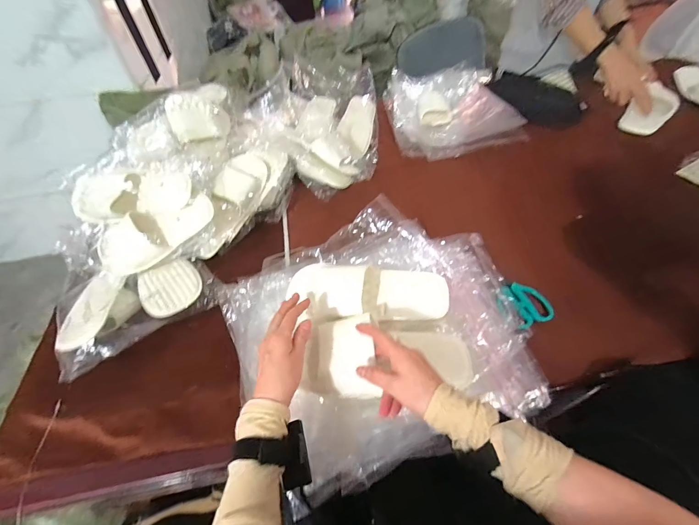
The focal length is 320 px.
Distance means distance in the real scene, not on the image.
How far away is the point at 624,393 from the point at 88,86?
1.935 m

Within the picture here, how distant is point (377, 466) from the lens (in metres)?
0.412

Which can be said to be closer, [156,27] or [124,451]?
[124,451]

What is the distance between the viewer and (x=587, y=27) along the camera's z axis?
34.42 inches

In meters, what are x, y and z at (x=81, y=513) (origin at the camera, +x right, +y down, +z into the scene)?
(-0.535, 0.502, 0.635)

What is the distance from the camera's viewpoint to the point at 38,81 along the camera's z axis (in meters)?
1.290

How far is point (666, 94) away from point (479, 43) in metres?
0.940

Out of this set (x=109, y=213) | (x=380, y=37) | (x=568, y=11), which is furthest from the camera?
(x=380, y=37)

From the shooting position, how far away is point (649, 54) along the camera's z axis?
1373 millimetres

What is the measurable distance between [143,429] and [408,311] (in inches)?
17.11

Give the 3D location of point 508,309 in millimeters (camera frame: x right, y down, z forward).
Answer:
(243, 71, 486)

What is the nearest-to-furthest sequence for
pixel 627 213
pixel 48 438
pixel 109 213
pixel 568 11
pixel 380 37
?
pixel 48 438
pixel 109 213
pixel 627 213
pixel 568 11
pixel 380 37

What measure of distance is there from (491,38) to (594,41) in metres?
1.780

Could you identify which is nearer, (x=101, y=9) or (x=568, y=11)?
(x=568, y=11)

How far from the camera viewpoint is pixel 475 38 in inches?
62.47

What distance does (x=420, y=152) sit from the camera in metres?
0.865

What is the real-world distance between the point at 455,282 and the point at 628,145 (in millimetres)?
692

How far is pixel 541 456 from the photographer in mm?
300

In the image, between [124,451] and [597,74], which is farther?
[597,74]

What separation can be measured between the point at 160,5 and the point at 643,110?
2315mm

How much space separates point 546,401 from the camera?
479 millimetres

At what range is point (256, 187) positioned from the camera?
27.43 inches

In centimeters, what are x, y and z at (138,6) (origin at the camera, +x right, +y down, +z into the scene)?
(-87.8, -106.5, 131.9)
